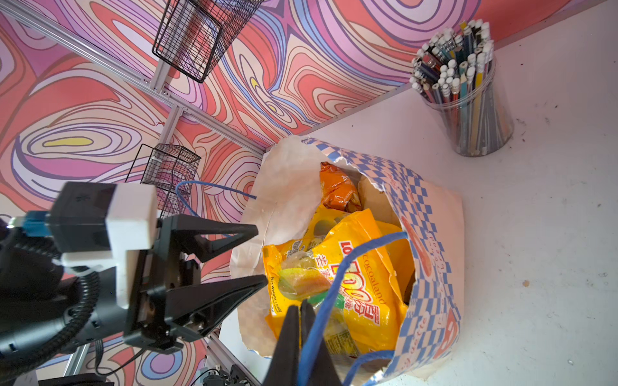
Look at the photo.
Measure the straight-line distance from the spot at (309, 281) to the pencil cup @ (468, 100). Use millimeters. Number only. 287
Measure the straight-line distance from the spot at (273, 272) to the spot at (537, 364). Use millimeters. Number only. 325
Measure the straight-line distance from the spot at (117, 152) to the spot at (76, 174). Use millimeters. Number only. 117
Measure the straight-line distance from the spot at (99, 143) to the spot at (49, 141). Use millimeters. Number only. 104
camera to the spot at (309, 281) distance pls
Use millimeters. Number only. 233
